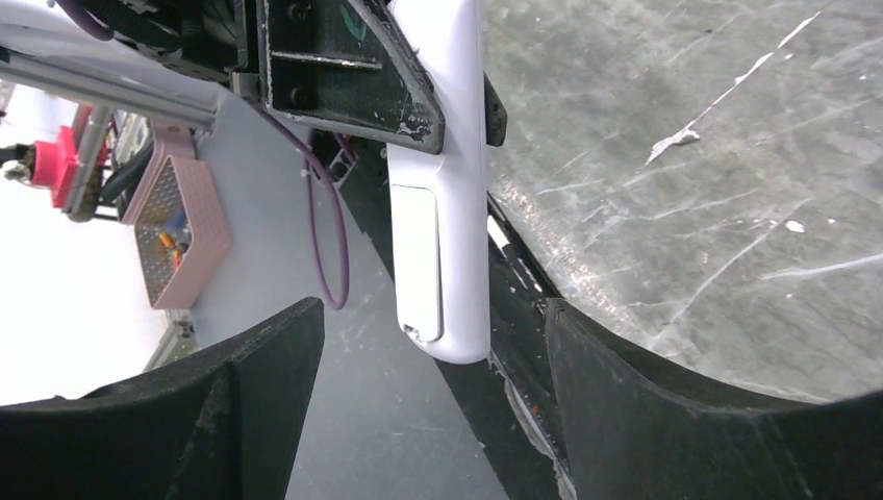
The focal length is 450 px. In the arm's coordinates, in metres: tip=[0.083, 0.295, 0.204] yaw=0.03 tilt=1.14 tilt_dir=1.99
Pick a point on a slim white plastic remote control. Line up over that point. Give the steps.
Slim white plastic remote control: pixel (442, 208)
Where the gripper would land: (480, 304)
Offset right in the image: about -0.002 m
Offset up in the image: about 0.034 m
Image right, in the arm's axes = (cos(yaw), sin(yaw)) = (cos(0.03), sin(0.03)) = (1.000, 0.030)
Image up, in the arm's axes = (-sin(yaw), cos(yaw)) = (-0.030, 1.000)
Move = offset right * image right + offset up * image up = -0.002 * (1.000, 0.030) + 0.034 * (-0.030, 1.000) = (-0.003, 0.034) m
Goal = tip + move = (0.083, 0.295) + (-0.003, 0.034) = (0.080, 0.329) m
Distance to move = sqrt((-0.003)^2 + 0.034^2) = 0.034 m
Lined up already (within 0.02 m)? 0.034 >= 0.02, so no
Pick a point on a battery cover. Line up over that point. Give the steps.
Battery cover: pixel (417, 261)
Where the gripper would land: (480, 304)
Offset right in the image: about -0.021 m
Offset up in the image: about 0.017 m
Image right, in the arm's axes = (cos(yaw), sin(yaw)) = (cos(0.03), sin(0.03)) = (1.000, 0.030)
Image up, in the arm's axes = (-sin(yaw), cos(yaw)) = (-0.030, 1.000)
Move = offset right * image right + offset up * image up = -0.021 * (1.000, 0.030) + 0.017 * (-0.030, 1.000) = (-0.022, 0.016) m
Goal = tip + move = (0.083, 0.295) + (-0.022, 0.016) = (0.061, 0.311) m
Distance to move = sqrt((-0.022)^2 + 0.016^2) = 0.027 m
Lined up already (within 0.02 m)? 0.027 >= 0.02, so no
